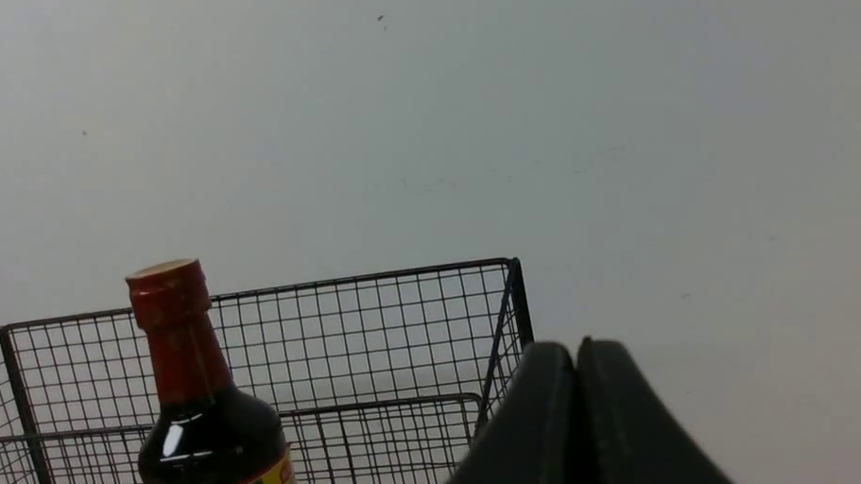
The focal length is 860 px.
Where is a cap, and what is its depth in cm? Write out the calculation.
Pixel: (169, 293)
Edge pixels: (161, 264), (176, 325)
Size in the image = sqrt((176 - 161)^2 + (325 - 264)^2) = 63 px
Real size: about 2.8 cm
Distance = focal length * real size / size in the image = 860 * 2.8 / 63 = 38.2 cm
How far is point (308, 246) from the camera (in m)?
0.672
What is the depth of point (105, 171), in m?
0.692
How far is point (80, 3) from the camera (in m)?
0.664
